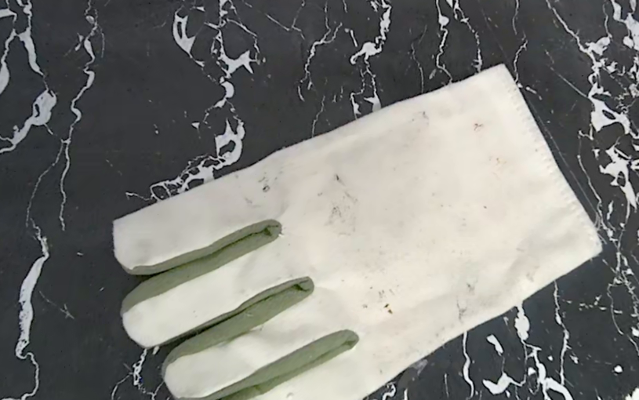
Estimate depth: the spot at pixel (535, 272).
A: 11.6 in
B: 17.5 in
A: 11.6 in
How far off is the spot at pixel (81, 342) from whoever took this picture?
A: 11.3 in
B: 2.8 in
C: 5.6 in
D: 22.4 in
A: 11.3 in
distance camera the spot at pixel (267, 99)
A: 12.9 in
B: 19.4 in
A: 12.9 in
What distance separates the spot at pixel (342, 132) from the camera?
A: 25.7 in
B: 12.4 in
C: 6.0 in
B: 12.4 in
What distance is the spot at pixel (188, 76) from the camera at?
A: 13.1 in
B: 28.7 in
A: 13.1 in
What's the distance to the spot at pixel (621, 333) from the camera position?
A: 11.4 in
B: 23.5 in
A: 11.4 in
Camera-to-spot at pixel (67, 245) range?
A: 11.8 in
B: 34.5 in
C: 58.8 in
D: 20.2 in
A: 11.8 in
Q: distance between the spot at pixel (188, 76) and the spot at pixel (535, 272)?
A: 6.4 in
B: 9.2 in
B: 9.2 in
